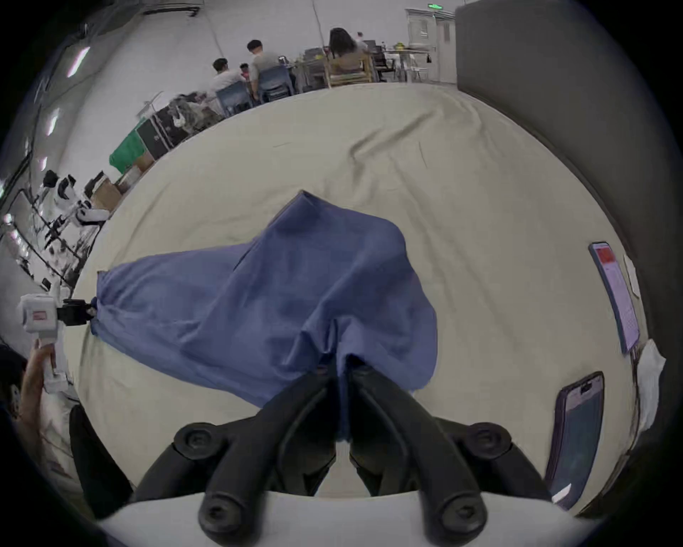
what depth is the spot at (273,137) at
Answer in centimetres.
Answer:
The distance from the camera to the spot at (273,137) is 40.5 centimetres.
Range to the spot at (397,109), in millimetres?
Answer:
The distance between the lens and the spot at (397,109) is 403 millimetres.
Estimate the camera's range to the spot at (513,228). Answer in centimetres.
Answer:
The z-distance from the camera to the spot at (513,228) is 17.2 centimetres.
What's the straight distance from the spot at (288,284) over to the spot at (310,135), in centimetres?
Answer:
Measured in 3D, the distance from the spot at (288,284) to the spot at (310,135) is 36.8 centimetres.
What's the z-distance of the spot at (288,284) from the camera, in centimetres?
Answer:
The estimated depth of the spot at (288,284) from the camera is 15.7 centimetres.
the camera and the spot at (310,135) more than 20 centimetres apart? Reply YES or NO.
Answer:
YES
